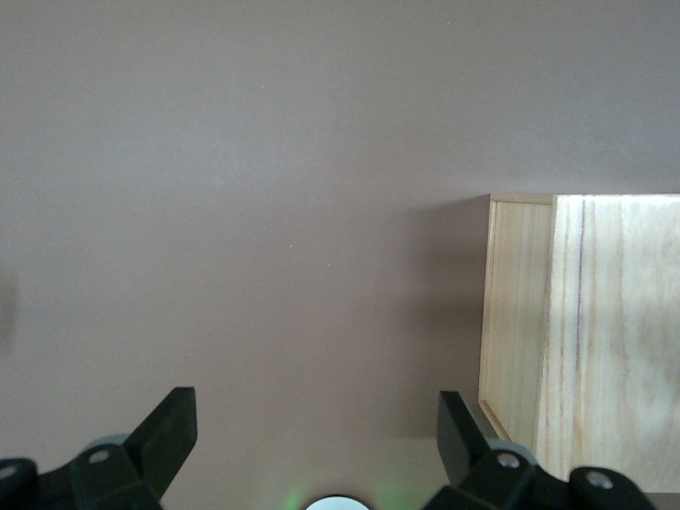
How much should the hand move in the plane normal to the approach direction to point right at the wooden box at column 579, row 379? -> 27.4 centimeters right, then 9.8 centimeters down
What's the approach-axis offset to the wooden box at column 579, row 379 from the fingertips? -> ~28.5 centimeters
